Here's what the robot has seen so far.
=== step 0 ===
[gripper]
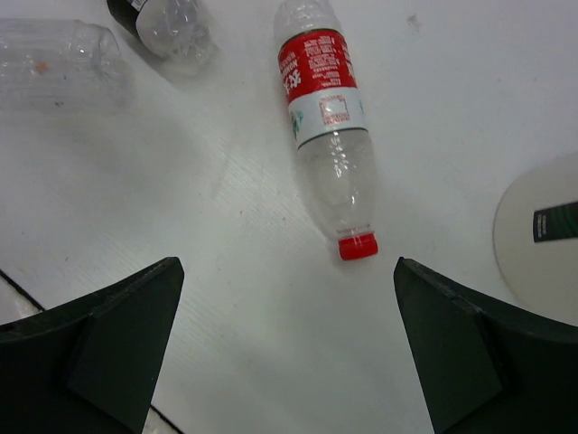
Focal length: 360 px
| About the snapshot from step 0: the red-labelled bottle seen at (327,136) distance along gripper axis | 6 inches |
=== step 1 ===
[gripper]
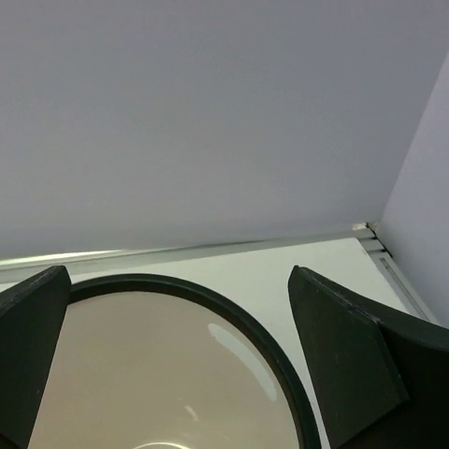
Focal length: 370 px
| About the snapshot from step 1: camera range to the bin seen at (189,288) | 9 inches |
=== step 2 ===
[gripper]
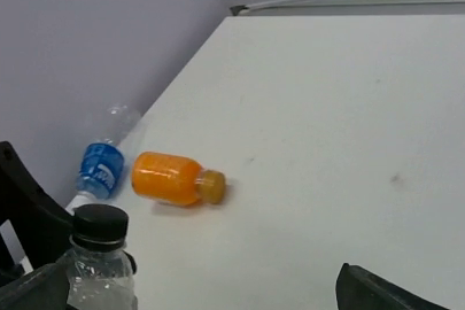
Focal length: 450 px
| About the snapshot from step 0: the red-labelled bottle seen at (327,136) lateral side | right |
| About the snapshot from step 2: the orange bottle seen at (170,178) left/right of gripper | left |
